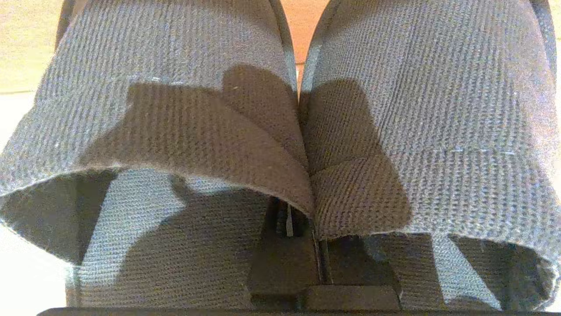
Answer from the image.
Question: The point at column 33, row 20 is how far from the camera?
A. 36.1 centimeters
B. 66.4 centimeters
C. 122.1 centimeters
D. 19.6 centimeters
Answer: D

